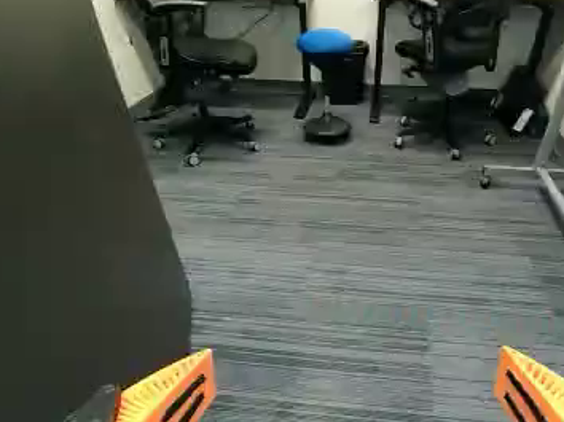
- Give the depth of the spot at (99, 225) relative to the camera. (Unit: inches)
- Maybe 30.6 in.
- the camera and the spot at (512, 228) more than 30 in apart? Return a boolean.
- true
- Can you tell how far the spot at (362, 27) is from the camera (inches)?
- Somewhere near 121.1 in.
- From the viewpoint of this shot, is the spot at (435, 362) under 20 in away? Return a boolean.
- false
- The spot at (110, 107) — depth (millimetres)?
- Its depth is about 971 mm.
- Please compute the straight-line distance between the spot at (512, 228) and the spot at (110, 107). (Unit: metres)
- Best guess: 1.596 m.
